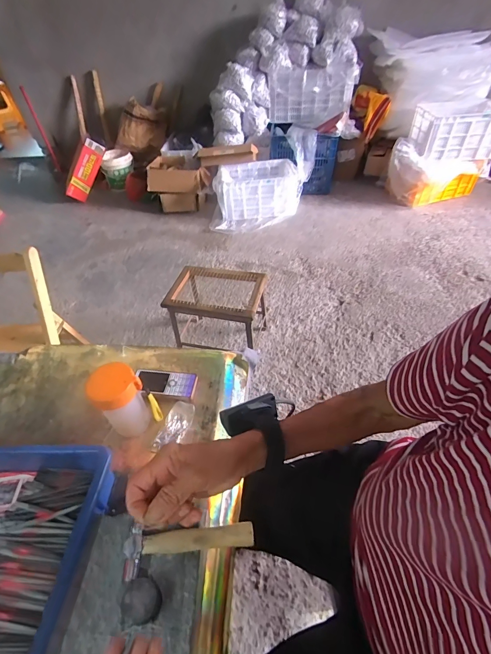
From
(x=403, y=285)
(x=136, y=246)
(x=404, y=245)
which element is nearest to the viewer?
(x=403, y=285)

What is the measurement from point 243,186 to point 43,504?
1.987 metres

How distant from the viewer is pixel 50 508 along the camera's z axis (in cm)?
44.0

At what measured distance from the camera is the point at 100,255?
1.990 meters

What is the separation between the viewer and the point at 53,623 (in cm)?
34.9

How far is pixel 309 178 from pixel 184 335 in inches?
60.82

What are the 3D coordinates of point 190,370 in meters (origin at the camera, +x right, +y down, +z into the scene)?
(-0.111, 0.086, 0.642)

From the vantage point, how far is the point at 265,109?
2.283 metres

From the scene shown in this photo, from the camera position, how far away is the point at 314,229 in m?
2.041

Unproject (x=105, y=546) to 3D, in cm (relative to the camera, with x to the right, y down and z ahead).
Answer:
(-17.2, 27.0, 39.6)

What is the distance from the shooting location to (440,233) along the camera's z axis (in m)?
1.872

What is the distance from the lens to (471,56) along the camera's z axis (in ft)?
6.294

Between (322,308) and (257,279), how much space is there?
0.464 metres

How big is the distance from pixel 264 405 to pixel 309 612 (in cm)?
71.6

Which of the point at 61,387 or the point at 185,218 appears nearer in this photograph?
the point at 61,387

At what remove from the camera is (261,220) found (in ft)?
7.167

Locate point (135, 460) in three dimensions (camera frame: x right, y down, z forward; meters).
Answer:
(-0.178, 0.218, 0.523)

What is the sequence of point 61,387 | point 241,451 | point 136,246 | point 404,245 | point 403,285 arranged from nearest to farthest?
point 241,451, point 61,387, point 403,285, point 404,245, point 136,246

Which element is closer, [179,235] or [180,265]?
[180,265]

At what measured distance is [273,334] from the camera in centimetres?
141.6

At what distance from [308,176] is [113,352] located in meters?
2.058

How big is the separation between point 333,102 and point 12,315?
2397mm

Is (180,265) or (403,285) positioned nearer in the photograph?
(403,285)
